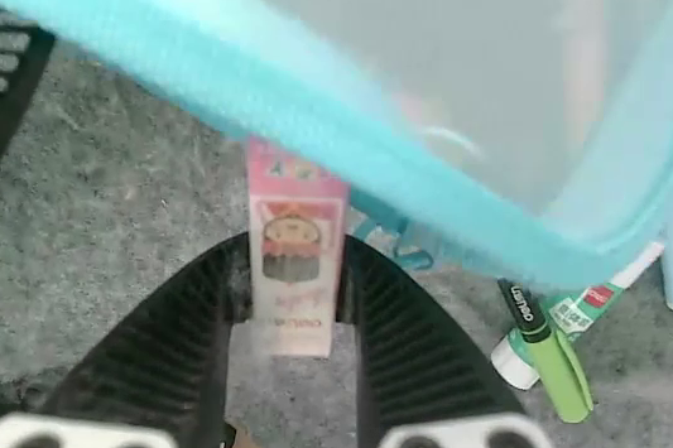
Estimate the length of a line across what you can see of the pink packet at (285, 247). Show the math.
Real size ~ 1.8 cm
Edges: (250, 247), (341, 247)
Apparent size = 341 - 250 = 91 px
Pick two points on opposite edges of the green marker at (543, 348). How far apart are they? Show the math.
Real size ~ 1.4 cm
Edges: (531, 355), (566, 337)
Apparent size = sqrt((566 - 531)**2 + (355 - 337)**2) = 39 px
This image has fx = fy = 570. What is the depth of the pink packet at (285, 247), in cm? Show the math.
Distance from the camera = focal length * real size / apparent size = 570 * 1.8 / 91 = 11.3 cm
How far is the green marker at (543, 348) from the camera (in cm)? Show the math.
Distance from the camera = focal length * real size / apparent size = 570 * 1.4 / 39 = 20.5 cm
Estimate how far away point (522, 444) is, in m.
0.075
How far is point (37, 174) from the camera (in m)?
0.211
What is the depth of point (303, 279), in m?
0.116
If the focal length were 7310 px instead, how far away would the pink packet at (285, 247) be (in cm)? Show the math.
Distance from the camera = focal length * real size / apparent size = 7310 * 1.8 / 91 = 144.6 cm
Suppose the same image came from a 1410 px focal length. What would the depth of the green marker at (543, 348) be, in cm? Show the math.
Distance from the camera = focal length * real size / apparent size = 1410 * 1.4 / 39 = 50.6 cm
